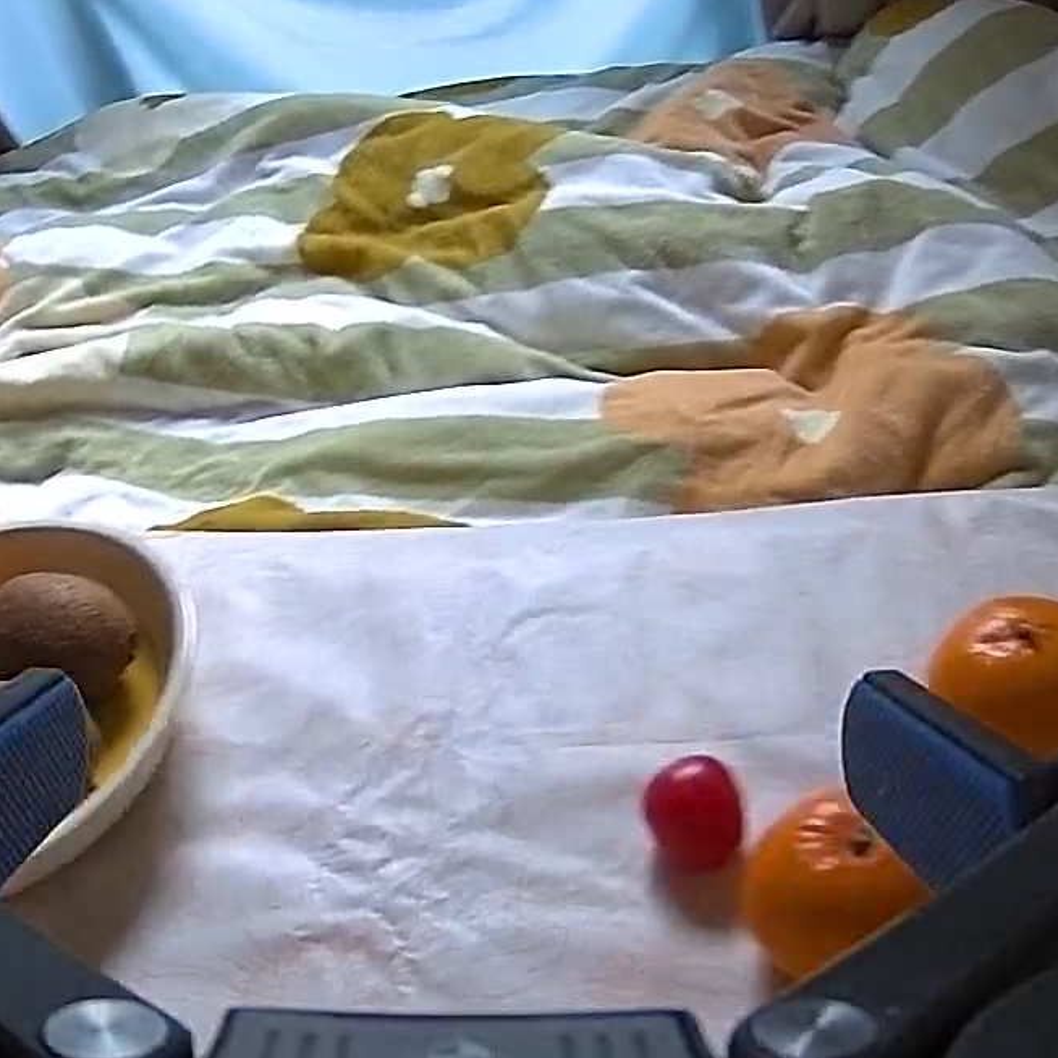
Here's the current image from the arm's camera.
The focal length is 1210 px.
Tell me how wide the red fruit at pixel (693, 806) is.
0.028m
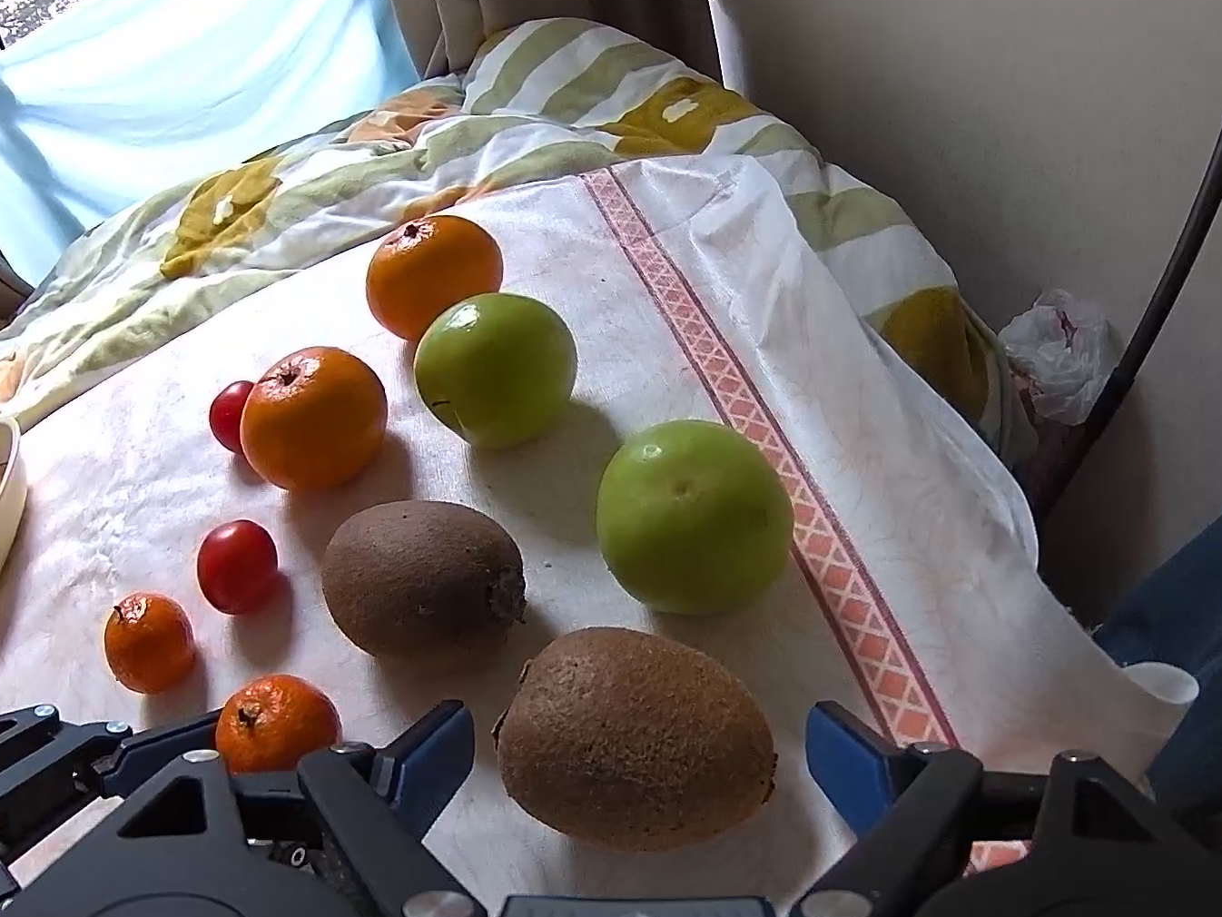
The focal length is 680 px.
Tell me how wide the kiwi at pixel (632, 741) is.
0.061m
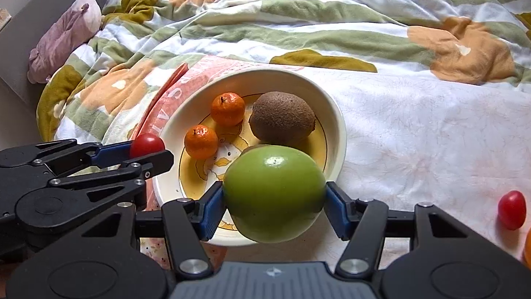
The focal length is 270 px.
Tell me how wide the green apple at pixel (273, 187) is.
0.048m
